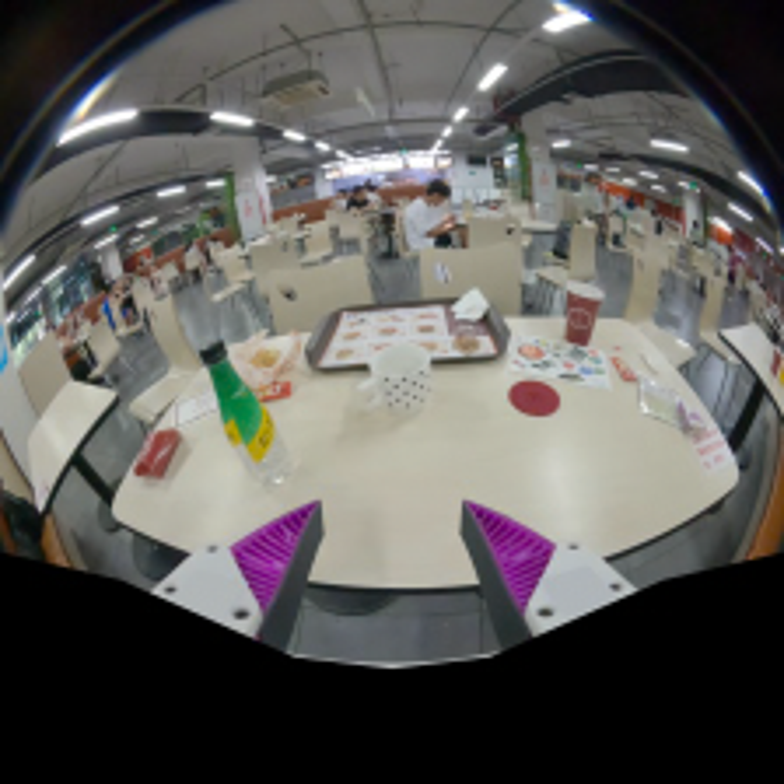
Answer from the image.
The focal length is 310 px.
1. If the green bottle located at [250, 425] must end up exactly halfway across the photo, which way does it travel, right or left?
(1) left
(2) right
(2) right
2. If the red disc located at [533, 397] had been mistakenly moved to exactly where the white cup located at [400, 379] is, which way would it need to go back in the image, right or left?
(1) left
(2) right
(2) right
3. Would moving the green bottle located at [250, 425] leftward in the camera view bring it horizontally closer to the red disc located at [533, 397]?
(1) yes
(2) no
(2) no
